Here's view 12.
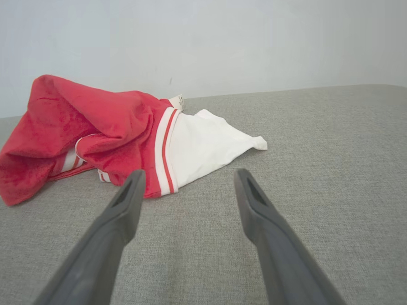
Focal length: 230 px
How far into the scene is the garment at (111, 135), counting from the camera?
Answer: ~20.7 cm
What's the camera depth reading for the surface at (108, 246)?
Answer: ~6.8 cm
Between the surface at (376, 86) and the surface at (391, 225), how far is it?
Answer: ~36.1 cm
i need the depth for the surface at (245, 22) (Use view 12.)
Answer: ~52.8 cm
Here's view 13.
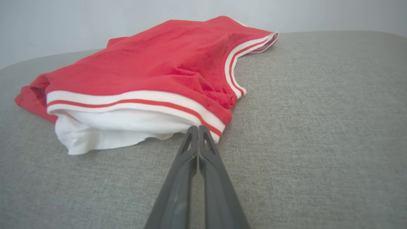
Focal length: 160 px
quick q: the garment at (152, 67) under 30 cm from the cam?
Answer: yes
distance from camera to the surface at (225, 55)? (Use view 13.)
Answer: ~20.1 cm
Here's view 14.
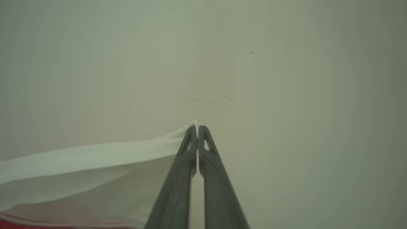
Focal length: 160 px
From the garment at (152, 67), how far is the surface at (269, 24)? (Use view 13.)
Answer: ~42.3 cm
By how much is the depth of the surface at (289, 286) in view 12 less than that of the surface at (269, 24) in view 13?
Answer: 37.4 cm
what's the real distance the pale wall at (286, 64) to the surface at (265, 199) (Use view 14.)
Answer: ~31.2 cm
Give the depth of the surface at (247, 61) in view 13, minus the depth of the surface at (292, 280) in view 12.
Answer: 15.5 cm
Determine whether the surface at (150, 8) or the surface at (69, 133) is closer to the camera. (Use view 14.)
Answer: the surface at (69, 133)
